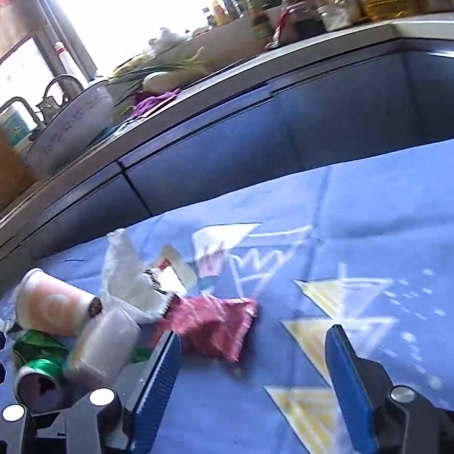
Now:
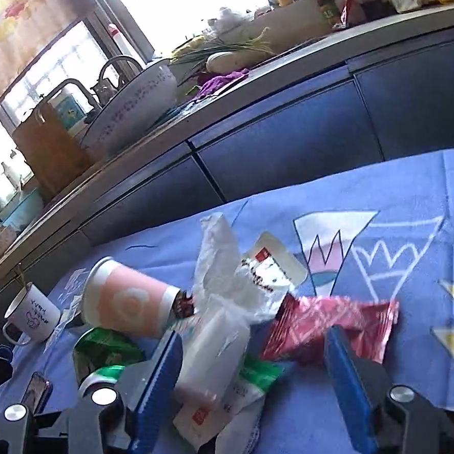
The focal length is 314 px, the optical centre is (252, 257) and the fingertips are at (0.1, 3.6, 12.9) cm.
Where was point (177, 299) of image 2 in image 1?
[93, 303]
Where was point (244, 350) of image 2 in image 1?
[133, 342]
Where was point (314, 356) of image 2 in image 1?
[190, 346]
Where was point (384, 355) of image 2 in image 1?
[244, 343]
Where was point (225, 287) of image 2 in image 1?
[125, 291]
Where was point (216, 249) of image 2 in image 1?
[118, 259]
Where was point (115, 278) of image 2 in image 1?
[41, 286]
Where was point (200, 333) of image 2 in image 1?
[98, 329]
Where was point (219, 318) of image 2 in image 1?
[112, 316]
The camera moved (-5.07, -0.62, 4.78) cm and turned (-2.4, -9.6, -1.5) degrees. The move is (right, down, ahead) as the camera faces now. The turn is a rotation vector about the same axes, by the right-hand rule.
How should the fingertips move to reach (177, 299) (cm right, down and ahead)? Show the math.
Same point in image 1: (93, 303)
Lens distortion: too large to triangulate
Depth by eye: about 28.2 cm
Right of the camera: about -6.9 cm
Down from the camera: about 3.9 cm
From the fingertips = (right, down, depth) - fingertips = (-6.9, 3.9, 28.2) - (0.1, 3.6, 12.9) = (-7.0, 0.3, 15.3) cm
Between the fingers? no
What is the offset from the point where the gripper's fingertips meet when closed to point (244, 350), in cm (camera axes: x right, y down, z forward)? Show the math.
Same point in image 1: (133, 342)
Lens distortion: too large to triangulate
Depth by eye: about 19.5 cm
Right of the camera = (x - centre x) * depth / focal length = (244 - 252) * 19.5 / 314 = -0.5 cm
Down from the camera = (y - centre y) * depth / focal length = (350 - 257) * 19.5 / 314 = 5.8 cm
From the fingertips = (right, down, depth) - fingertips = (-0.5, 5.8, 19.5) - (0.1, 3.6, 12.9) = (-0.6, 2.2, 6.6) cm
Between the fingers? no
